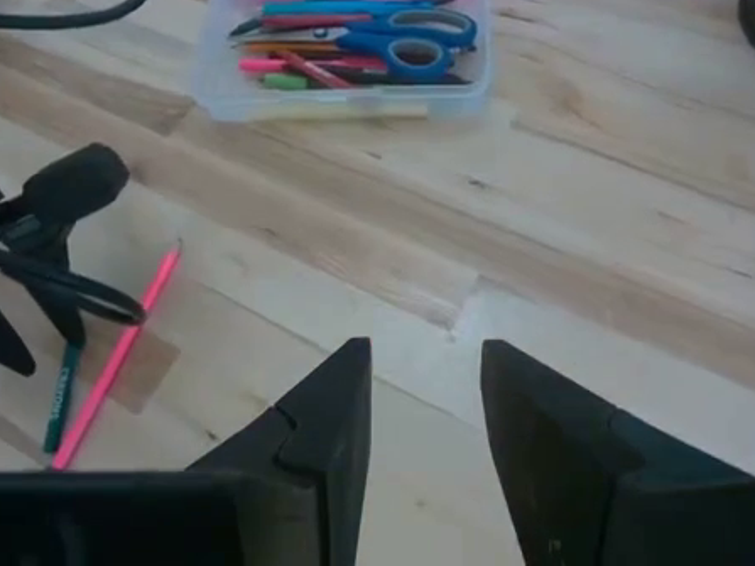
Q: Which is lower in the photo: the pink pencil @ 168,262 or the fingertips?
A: The fingertips are lower in the photo.
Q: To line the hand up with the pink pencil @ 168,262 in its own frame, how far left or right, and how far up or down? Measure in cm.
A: Move 15.2 cm left and 7.4 cm down.
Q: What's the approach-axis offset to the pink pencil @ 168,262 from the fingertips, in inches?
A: 10.1 in.
